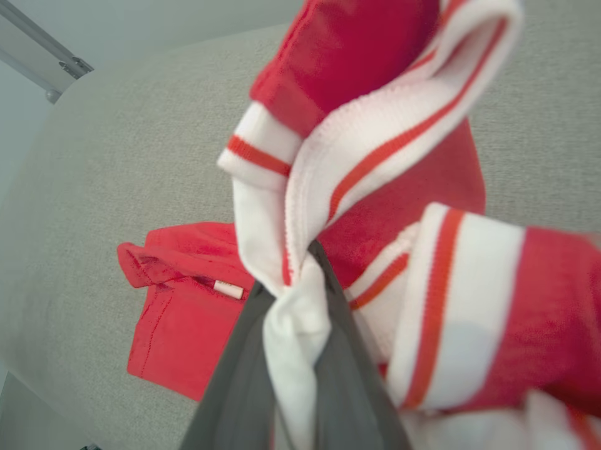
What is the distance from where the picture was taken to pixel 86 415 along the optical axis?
264mm

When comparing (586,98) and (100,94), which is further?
(100,94)

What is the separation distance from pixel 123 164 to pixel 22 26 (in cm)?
74.0

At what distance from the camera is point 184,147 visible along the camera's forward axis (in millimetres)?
323

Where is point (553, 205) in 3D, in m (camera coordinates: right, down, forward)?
(0.148, -0.011, 0.185)

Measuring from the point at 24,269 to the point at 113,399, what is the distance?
0.787 ft

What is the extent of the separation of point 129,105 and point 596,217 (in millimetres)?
482

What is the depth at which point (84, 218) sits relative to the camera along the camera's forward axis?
35.1 centimetres

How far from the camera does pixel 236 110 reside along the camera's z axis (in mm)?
314

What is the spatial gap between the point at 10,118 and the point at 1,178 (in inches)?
6.07

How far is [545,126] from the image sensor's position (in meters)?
0.20

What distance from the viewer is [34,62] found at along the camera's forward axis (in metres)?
0.75

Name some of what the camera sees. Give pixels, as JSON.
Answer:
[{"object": "white cloth", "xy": [294, 324]}, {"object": "garment", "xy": [177, 332]}]

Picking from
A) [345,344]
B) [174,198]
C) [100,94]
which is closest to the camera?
[345,344]

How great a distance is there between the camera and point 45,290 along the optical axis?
1.108 feet

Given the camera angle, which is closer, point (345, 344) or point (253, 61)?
point (345, 344)

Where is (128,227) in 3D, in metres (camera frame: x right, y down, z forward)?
(-0.182, 0.003, 0.314)

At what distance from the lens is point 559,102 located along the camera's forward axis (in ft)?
0.67
